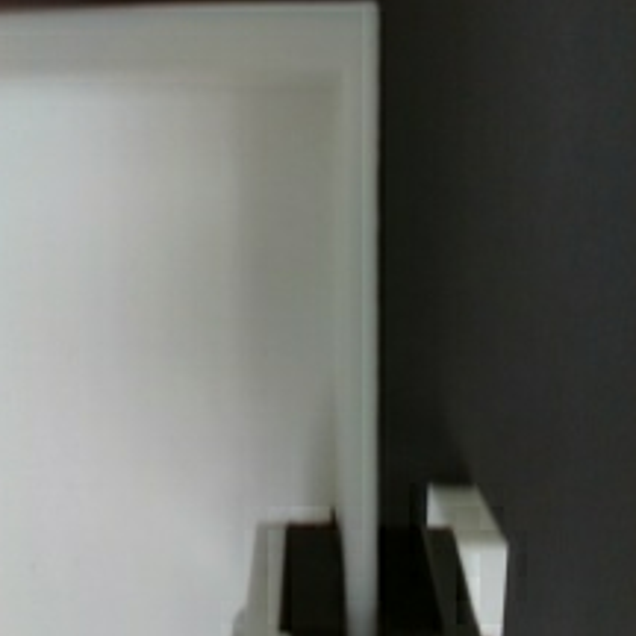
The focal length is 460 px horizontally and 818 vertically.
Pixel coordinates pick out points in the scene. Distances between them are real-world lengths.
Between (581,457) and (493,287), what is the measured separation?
2.31 inches

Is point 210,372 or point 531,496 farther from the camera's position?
point 531,496

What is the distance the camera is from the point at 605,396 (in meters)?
0.193

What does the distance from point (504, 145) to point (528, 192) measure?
0.014 metres

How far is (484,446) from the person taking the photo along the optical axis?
0.194m

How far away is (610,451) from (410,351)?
0.090 m

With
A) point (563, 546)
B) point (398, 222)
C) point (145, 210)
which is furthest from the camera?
point (563, 546)

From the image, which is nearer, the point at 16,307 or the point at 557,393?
the point at 16,307

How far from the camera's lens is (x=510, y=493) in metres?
0.197

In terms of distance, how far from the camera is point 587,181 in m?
0.181

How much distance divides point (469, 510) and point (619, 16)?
0.120m

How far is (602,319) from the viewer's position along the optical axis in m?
0.188

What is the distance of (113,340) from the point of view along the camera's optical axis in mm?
135

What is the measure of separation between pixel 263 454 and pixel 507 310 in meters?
0.106

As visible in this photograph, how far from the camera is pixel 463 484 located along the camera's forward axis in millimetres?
195

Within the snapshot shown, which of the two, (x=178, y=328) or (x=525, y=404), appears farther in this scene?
(x=525, y=404)

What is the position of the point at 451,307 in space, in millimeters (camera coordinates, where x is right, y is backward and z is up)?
(53, -185, 2)

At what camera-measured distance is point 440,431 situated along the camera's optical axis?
0.192 m

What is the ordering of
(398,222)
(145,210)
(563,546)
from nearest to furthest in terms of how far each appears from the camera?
1. (145,210)
2. (398,222)
3. (563,546)

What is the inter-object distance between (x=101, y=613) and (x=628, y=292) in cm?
20.4

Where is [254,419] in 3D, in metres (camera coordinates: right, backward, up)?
(-0.019, -0.138, -0.017)

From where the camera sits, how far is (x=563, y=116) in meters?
0.177

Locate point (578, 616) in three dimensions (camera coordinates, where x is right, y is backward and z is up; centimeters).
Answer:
(11.5, -20.6, -7.4)
